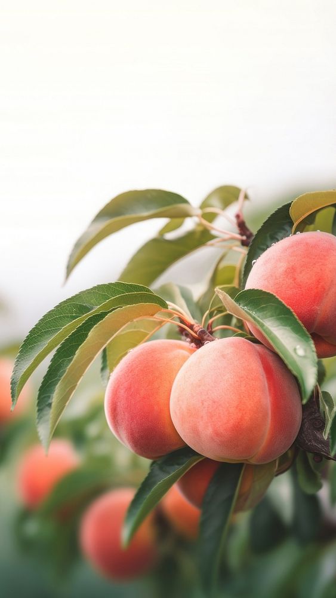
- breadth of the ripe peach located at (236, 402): 7.0 centimeters
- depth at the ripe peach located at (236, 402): 45.3 centimeters
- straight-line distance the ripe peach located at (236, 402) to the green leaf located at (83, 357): 9.0 centimeters
